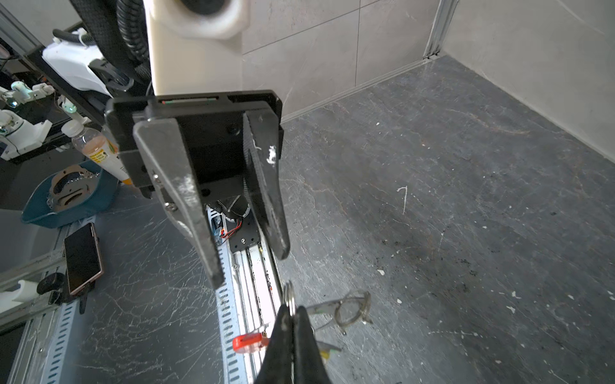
Query: What distance separates the point at 459,36 from the camera?
Result: Looks like 67 cm.
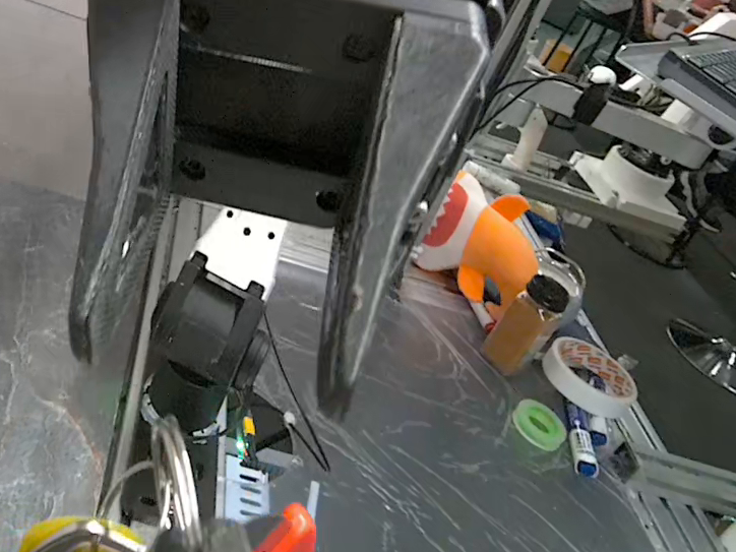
Query: What distance separates the point at 416,75 from the camera?
Result: Looks like 15 cm.
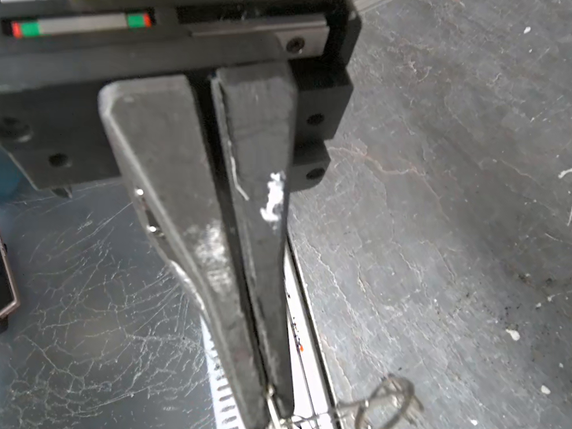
Query: What distance separates the point at 268,48 from the camera?
Result: Looks like 11 cm.
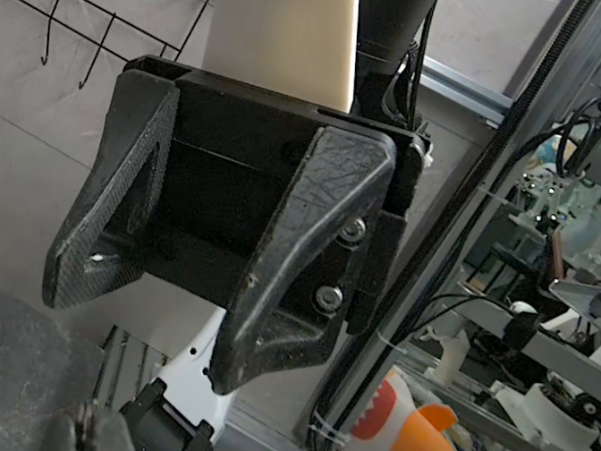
Query: What distance separates the point at 448,309 from the camera?
Result: Looks like 84 cm.
